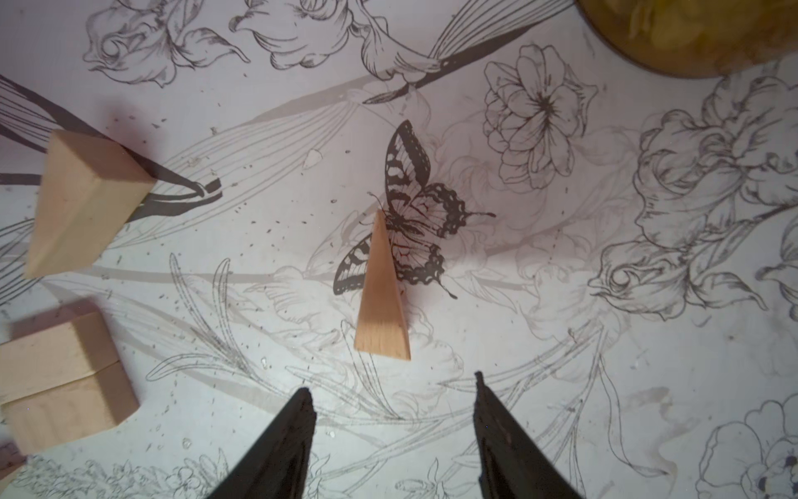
[INFO] sideways and up-down end effector shift to the printed butterfly seen at 425,213: Right by 1.6 centimeters, up by 3.5 centimeters.
[INFO] forward distance from fingertips along the gripper's axis to the printed butterfly seen at 425,213: 7.7 centimeters.
